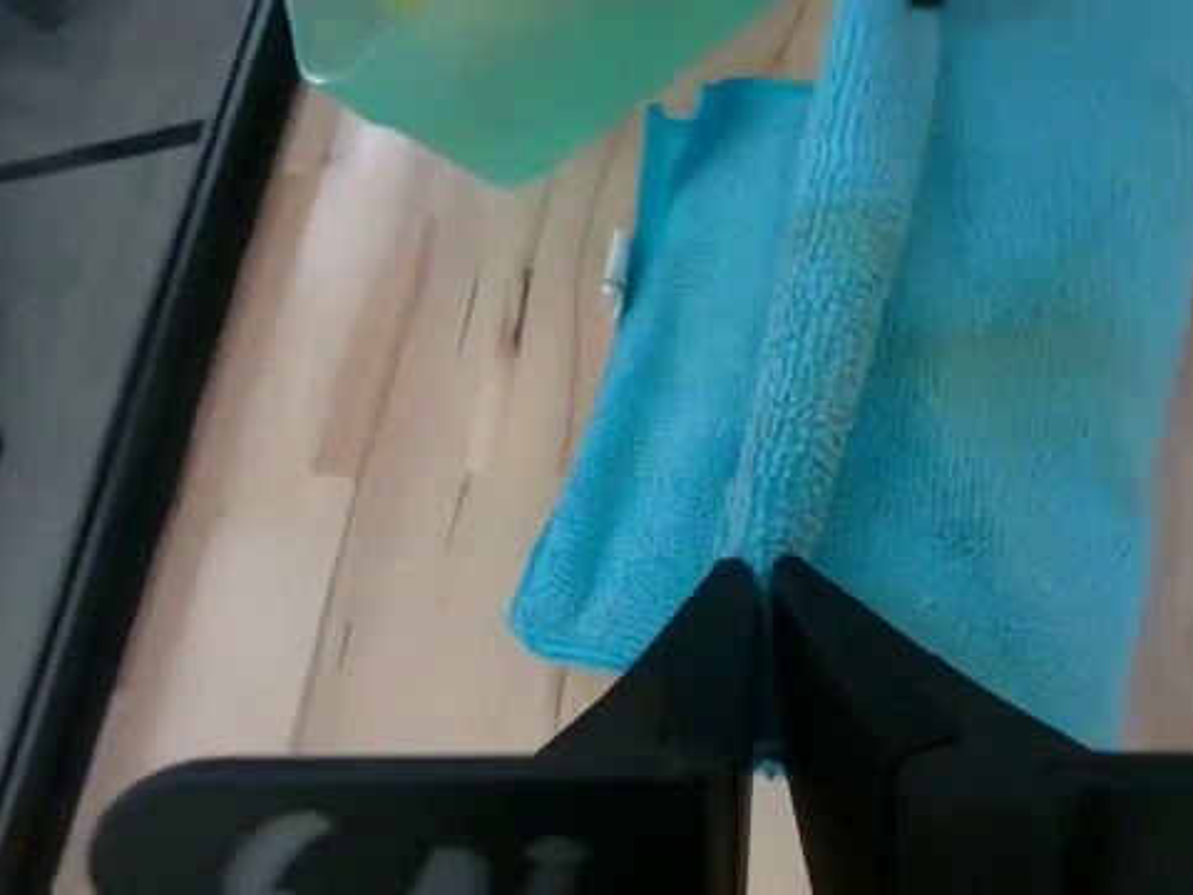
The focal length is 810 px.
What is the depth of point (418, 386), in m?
0.25
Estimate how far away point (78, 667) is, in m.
0.27
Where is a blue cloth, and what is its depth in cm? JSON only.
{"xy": [903, 324], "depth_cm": 13.9}
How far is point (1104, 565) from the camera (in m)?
0.14
